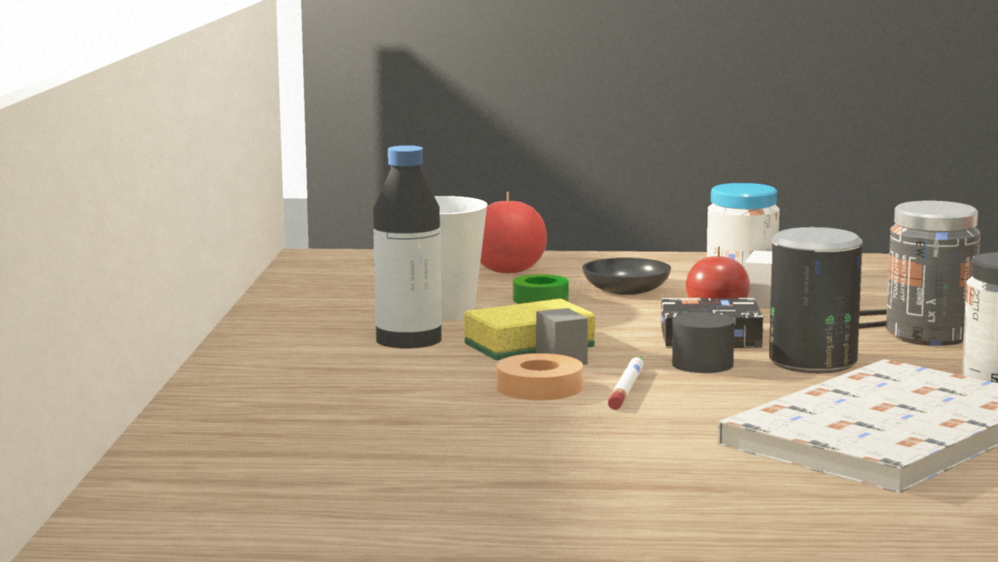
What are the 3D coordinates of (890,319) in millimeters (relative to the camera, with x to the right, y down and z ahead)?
(346, 34, 1613)

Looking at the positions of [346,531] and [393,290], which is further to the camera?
[393,290]

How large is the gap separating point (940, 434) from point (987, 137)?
0.968 metres

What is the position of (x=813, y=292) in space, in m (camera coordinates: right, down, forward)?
(0.257, 0.010, 1.494)

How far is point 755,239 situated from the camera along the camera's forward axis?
69.72 inches

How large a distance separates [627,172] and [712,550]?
3.704 feet

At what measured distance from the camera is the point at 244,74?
1.794 m

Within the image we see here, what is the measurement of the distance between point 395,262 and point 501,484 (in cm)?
37.2

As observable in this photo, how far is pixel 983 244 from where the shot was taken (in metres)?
2.213

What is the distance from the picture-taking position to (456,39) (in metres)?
2.201

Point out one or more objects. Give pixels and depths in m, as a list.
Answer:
- jar [742,220]: 1.766 m
- sponge [513,328]: 1.558 m

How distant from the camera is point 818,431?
4.281 ft

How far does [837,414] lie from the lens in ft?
4.414

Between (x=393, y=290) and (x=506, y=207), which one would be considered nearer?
(x=393, y=290)

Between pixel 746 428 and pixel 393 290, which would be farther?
pixel 393 290

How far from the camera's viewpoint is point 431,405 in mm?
1434

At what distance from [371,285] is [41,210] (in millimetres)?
673

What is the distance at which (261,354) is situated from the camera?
1.581 meters
